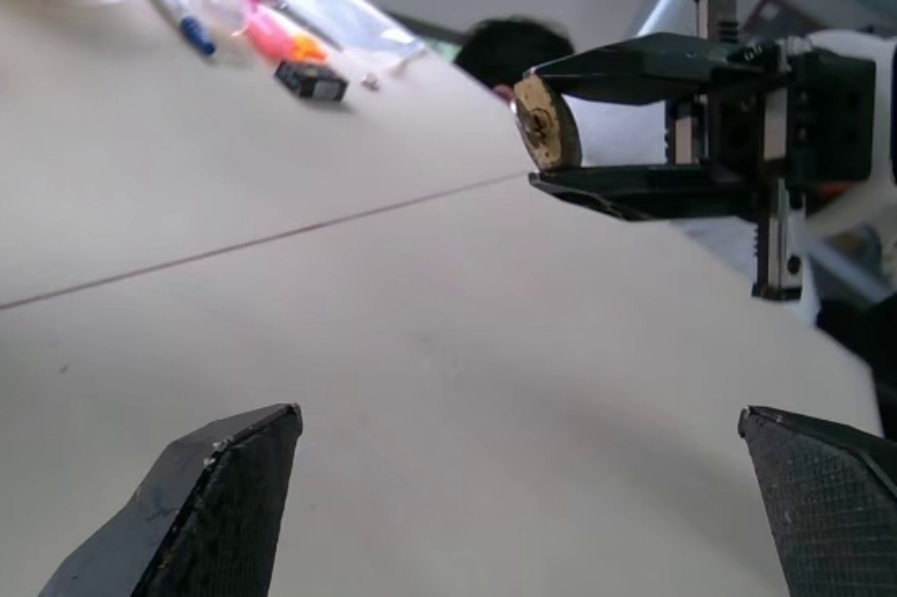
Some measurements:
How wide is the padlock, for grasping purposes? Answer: 1.5 cm
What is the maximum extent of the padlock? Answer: 2.8 cm
